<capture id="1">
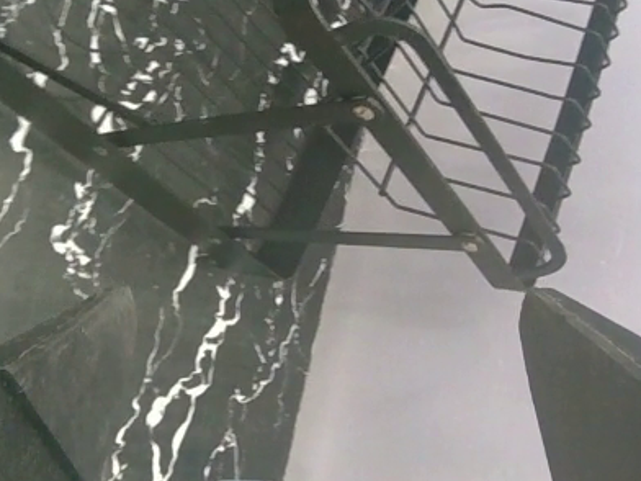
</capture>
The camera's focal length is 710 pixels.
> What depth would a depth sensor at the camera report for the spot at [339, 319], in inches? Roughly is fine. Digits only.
24
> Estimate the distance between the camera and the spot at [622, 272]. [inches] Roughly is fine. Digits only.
19
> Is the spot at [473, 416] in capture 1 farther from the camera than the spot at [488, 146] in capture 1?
Yes
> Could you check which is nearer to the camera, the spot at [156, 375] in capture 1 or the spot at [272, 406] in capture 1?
spot at [156, 375] in capture 1
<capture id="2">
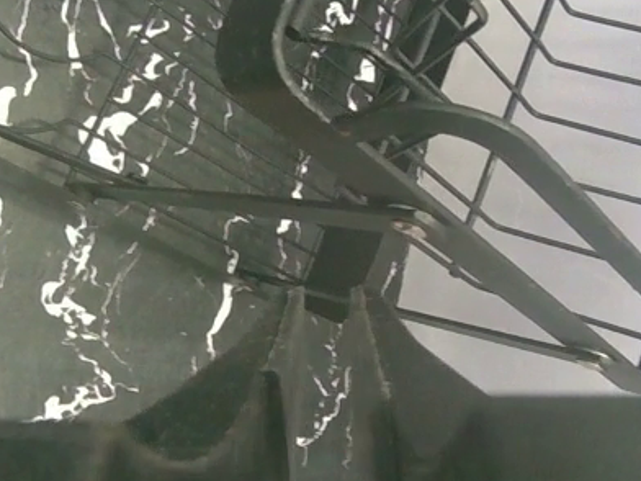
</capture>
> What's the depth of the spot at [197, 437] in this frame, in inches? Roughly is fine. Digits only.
3
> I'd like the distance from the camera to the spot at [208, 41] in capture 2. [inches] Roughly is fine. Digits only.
15
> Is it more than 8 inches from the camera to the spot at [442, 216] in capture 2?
No
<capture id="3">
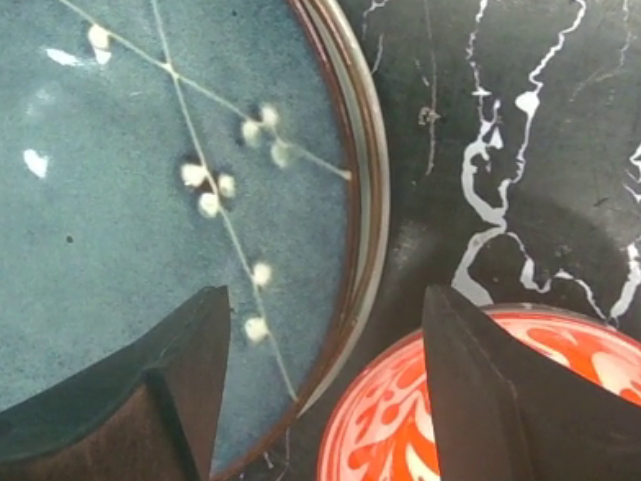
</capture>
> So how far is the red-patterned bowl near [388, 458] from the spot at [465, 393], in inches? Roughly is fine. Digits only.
6
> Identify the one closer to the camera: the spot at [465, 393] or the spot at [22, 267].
spot at [465, 393]
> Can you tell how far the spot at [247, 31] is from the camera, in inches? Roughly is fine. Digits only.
7
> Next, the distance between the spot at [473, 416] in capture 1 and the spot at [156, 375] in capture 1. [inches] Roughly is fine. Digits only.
9
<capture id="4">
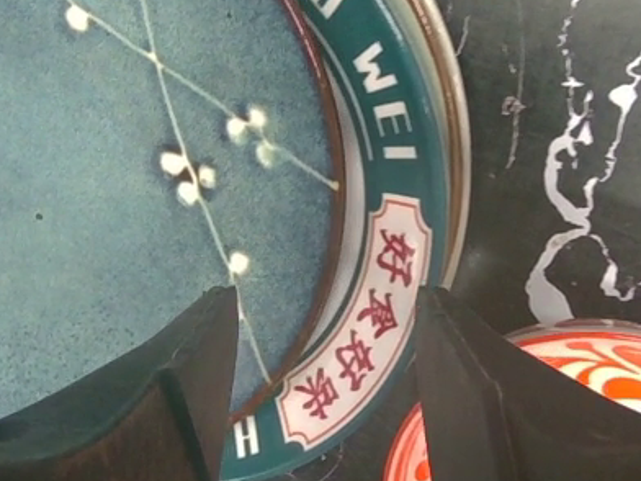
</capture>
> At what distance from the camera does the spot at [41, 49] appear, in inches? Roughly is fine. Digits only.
8
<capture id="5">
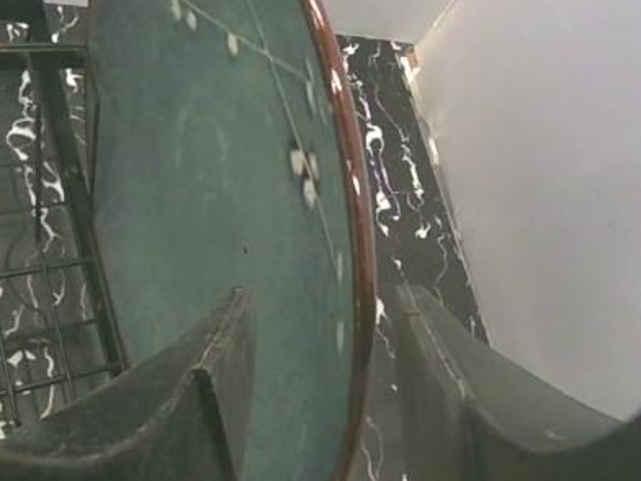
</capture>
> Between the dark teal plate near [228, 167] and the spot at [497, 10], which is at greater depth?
spot at [497, 10]
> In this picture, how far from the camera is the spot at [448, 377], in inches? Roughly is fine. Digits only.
4
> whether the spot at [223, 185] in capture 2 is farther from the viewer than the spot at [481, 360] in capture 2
No
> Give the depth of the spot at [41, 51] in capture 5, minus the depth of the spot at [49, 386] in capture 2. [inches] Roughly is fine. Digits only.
8
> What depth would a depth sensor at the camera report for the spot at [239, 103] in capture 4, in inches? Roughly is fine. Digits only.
8
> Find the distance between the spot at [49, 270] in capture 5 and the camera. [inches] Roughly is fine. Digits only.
20
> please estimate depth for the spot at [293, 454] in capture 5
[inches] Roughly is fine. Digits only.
7
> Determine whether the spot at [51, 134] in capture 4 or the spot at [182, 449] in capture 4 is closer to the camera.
spot at [182, 449] in capture 4
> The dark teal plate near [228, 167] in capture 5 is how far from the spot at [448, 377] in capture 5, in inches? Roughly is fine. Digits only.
5
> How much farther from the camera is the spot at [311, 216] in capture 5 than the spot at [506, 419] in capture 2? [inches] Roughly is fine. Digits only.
5
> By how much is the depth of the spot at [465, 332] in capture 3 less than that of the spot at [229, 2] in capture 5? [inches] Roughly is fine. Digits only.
3
